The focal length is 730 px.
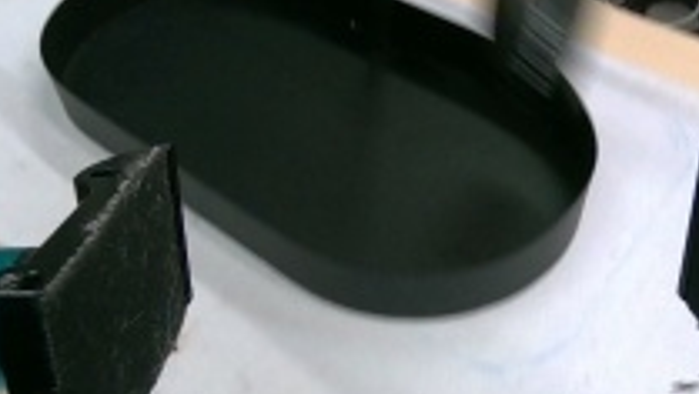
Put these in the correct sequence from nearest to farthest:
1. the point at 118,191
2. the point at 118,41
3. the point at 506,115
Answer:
the point at 118,191
the point at 506,115
the point at 118,41

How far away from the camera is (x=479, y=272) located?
0.847ft

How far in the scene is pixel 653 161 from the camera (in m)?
0.330

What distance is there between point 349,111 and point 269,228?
0.106m

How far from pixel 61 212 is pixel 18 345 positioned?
274 millimetres

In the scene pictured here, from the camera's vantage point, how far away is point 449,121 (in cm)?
35.4

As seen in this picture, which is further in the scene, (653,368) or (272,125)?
(272,125)

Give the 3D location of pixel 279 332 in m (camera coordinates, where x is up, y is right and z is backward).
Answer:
(-0.052, -0.027, -0.277)

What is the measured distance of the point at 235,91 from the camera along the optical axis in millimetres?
381

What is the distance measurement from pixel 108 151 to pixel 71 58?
0.078 meters

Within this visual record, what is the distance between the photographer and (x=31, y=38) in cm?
42.9

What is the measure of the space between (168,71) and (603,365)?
26.7 cm

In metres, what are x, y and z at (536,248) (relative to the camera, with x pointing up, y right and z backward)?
(-0.019, 0.070, -0.267)

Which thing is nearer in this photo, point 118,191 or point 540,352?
point 118,191

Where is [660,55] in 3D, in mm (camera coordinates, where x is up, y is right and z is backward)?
(81, 177, -410)

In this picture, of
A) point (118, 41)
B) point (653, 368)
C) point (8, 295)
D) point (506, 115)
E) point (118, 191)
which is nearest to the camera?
point (8, 295)

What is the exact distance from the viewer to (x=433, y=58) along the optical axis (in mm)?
377

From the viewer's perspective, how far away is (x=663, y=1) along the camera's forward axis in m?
1.517

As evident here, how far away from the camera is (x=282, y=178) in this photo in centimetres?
33.3

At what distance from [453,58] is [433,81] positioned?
0.015 metres

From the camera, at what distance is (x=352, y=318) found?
27.9 centimetres

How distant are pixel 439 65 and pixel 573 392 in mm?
188

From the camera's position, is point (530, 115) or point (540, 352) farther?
point (530, 115)
